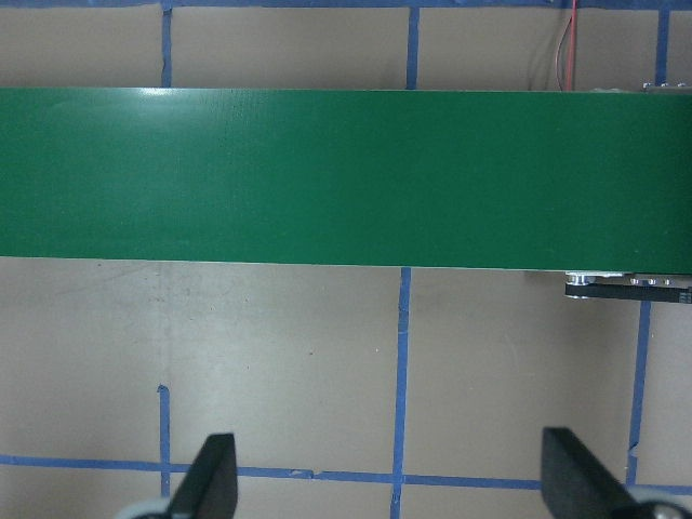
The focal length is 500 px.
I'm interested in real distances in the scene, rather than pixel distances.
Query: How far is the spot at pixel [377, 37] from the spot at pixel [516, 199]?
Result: approximately 20.9 centimeters
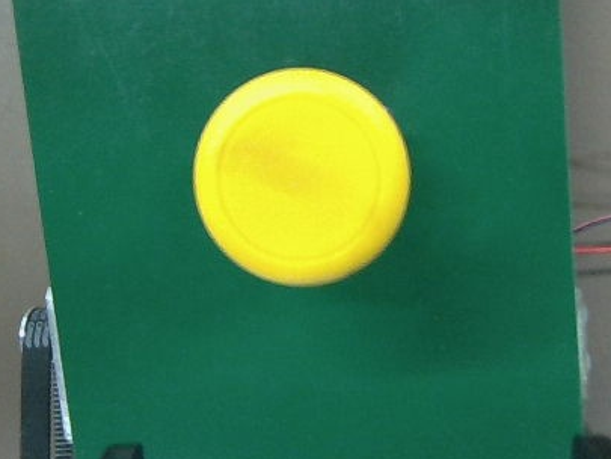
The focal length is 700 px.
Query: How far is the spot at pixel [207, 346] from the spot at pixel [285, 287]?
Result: approximately 2.9 centimeters
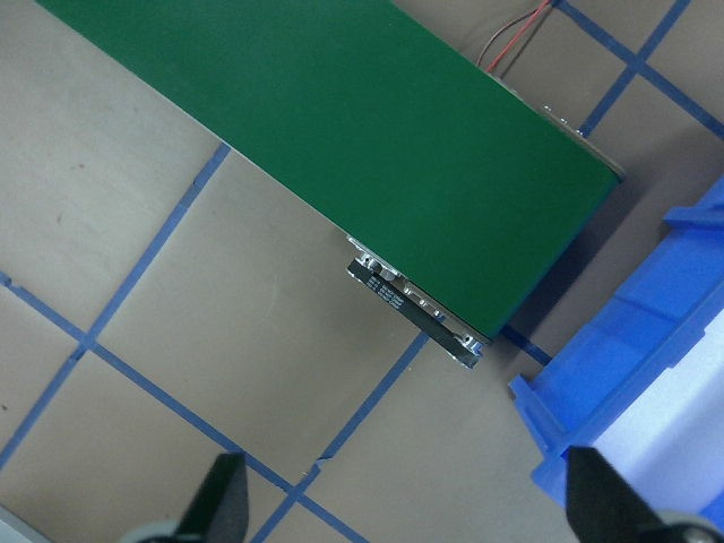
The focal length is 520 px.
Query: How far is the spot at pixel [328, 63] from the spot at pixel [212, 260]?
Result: approximately 20.1 centimeters
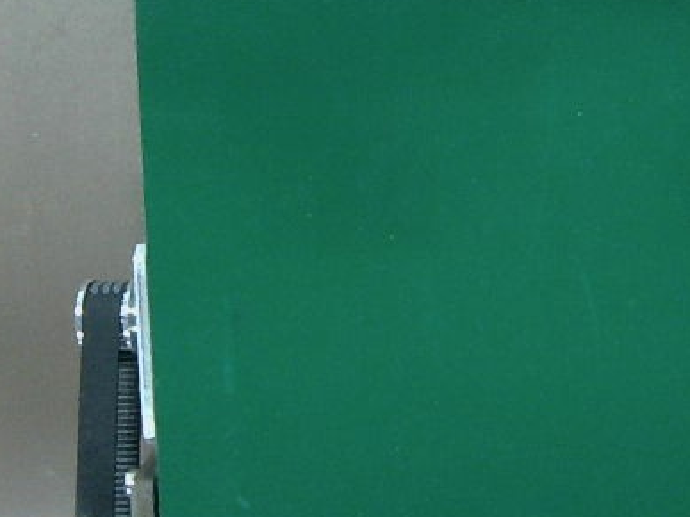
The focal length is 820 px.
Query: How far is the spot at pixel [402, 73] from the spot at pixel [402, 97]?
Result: approximately 0.5 centimeters
